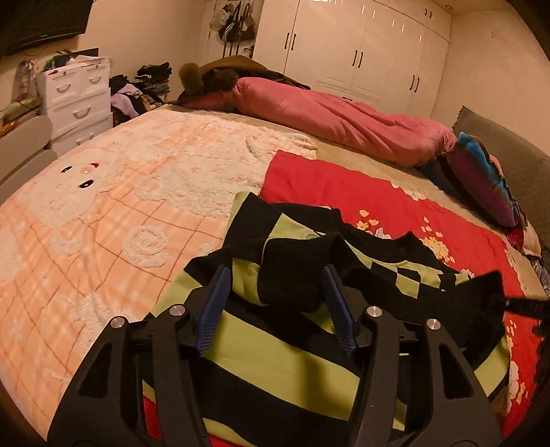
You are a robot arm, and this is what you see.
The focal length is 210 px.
- the pink duvet at pixel 327,117 depth (from camera): 681 mm
- the red flowered blanket at pixel 395,206/the folded-over black sleeve cuff at pixel 292,268 closer to camera: the folded-over black sleeve cuff
- sensor-to-point at 160,275 distance: 194 mm
- the point at 371,231 depth: 311 mm
- camera depth of the point at 143,189: 298 mm
- camera range to the point at 402,283: 225 mm
- the point at 209,247 vs the point at 339,181 nearer: the point at 209,247
